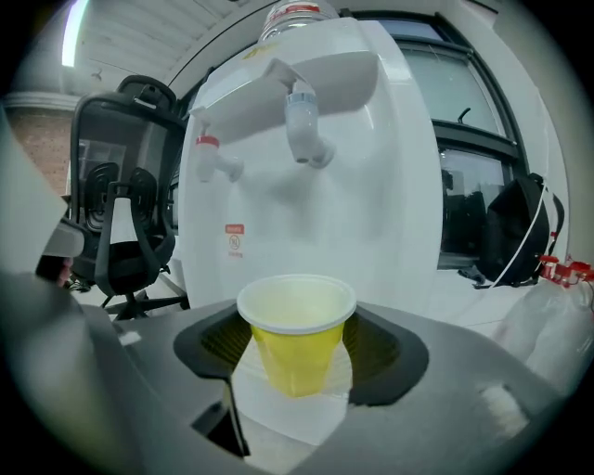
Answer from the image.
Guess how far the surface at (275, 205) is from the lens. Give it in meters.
0.139 meters
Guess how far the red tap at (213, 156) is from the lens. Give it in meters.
0.123 meters
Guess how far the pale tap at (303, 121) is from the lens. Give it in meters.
0.076 meters
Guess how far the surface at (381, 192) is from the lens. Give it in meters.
0.098 meters
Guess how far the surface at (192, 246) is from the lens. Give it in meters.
0.170 meters
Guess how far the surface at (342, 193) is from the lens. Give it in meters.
0.113 meters
